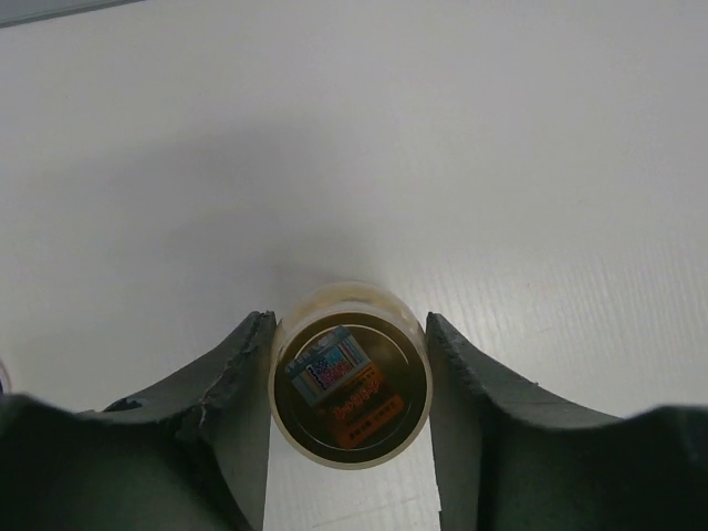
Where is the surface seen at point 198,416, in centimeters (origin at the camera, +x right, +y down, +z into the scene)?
(-2.3, 2.2, 6.4)

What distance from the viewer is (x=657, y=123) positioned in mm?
208

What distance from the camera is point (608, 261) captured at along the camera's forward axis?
0.21m

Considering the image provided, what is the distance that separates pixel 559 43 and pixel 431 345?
17.2cm

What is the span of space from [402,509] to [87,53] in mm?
252

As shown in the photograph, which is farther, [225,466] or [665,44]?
[665,44]

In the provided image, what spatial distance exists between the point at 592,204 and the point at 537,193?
28 mm

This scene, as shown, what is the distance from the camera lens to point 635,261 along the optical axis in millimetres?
207

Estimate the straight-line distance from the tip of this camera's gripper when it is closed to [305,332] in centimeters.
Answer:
4.5

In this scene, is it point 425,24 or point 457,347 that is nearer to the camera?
point 457,347

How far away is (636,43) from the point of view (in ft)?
0.68

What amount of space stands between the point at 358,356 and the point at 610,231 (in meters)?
0.16

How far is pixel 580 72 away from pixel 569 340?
12.8 cm

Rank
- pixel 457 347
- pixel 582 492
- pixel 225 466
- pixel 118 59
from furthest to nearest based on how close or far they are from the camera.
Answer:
1. pixel 118 59
2. pixel 457 347
3. pixel 225 466
4. pixel 582 492

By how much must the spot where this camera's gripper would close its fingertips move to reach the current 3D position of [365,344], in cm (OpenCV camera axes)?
(0.3, 0.0, -4.4)

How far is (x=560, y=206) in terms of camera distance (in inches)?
8.06

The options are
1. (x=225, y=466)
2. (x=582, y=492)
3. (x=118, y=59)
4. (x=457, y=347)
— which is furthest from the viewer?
(x=118, y=59)

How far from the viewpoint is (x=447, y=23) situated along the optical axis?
202mm

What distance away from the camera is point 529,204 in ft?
0.67

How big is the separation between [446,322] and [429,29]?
0.15 metres

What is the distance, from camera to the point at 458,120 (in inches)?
7.96

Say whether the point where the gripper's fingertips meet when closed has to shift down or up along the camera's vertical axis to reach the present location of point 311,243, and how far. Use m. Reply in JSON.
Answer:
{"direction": "up", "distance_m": 0.030}

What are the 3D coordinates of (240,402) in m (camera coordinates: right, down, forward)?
(-0.022, 0.026, 0.085)

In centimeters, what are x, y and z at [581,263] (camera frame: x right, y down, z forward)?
(10.8, -0.3, 20.5)

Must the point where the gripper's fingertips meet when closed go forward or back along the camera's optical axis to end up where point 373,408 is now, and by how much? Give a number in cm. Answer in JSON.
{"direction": "back", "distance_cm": 4.4}

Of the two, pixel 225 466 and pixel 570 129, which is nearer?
pixel 225 466

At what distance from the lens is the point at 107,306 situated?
19.3cm
